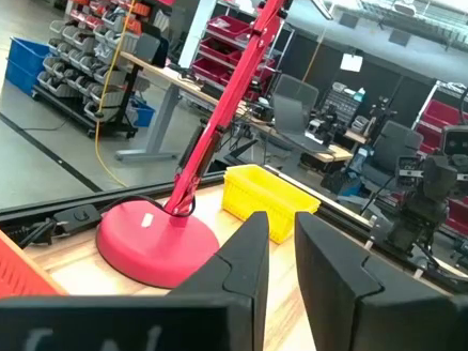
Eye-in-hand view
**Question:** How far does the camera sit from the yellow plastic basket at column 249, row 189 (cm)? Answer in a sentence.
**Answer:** I'd estimate 57.1 centimetres.

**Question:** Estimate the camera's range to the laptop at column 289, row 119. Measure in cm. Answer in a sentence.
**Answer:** It's roughly 215.9 centimetres from the lens.

